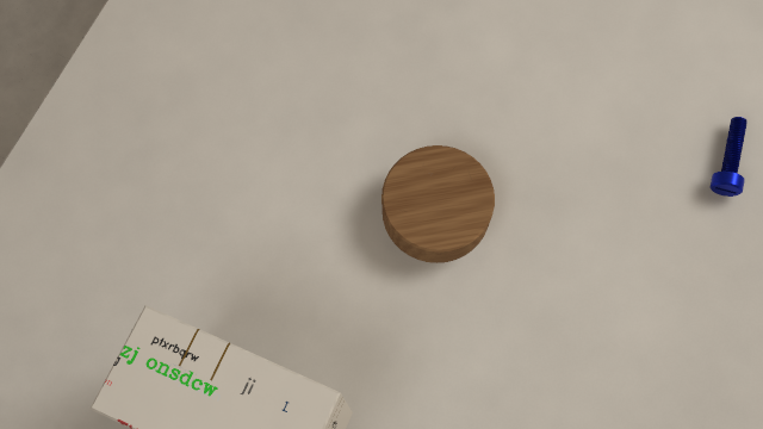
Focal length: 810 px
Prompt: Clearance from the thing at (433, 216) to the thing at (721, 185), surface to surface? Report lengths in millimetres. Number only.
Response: 110

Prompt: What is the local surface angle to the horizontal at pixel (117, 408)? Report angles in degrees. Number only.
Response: 0

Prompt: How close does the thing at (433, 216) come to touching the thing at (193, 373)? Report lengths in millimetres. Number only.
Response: 80

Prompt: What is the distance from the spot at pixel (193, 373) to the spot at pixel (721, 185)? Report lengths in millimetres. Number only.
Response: 267

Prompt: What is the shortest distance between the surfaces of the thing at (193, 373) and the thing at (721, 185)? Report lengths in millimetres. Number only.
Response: 208

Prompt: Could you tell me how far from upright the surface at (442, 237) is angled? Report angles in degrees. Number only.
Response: 90

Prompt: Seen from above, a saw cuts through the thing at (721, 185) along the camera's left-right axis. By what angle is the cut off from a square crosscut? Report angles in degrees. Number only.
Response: 20

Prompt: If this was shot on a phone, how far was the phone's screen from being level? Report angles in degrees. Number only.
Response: 18

